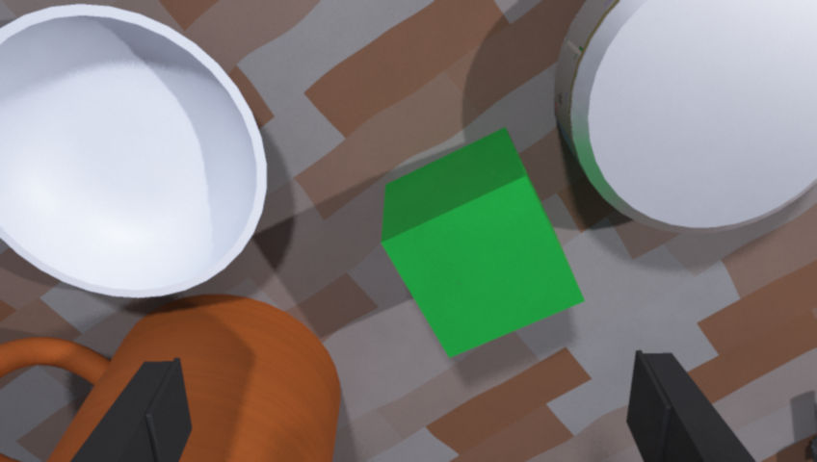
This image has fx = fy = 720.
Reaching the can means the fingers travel 8.1 cm right, 3.4 cm up and 8.4 cm forward.
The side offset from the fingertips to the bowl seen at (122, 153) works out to 9.6 cm left.
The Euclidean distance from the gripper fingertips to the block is 7.7 cm.
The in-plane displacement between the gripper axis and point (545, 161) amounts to 4.8 cm right and 0.6 cm up.
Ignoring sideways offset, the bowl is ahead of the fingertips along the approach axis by 11.7 cm.
